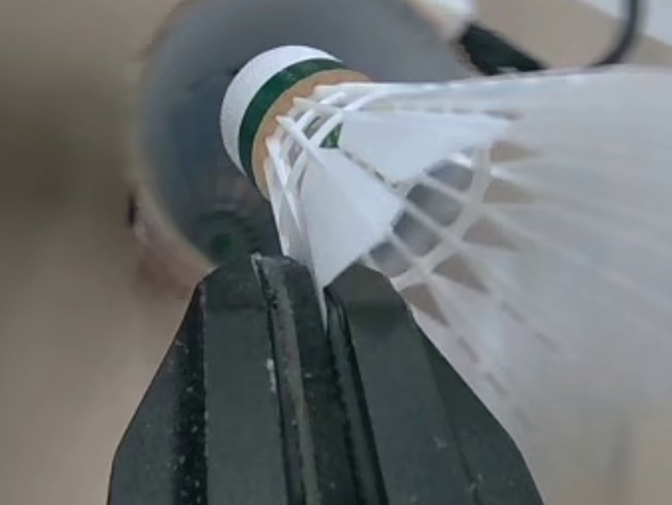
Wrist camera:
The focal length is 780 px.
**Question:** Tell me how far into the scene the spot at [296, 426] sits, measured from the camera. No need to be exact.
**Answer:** 0.07 metres

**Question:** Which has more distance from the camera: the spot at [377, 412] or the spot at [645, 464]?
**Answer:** The spot at [645, 464]

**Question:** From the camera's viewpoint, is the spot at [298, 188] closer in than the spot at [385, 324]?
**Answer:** Nope

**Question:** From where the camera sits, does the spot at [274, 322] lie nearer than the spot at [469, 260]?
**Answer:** Yep

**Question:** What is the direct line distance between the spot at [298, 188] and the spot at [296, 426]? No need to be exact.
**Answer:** 0.05 metres

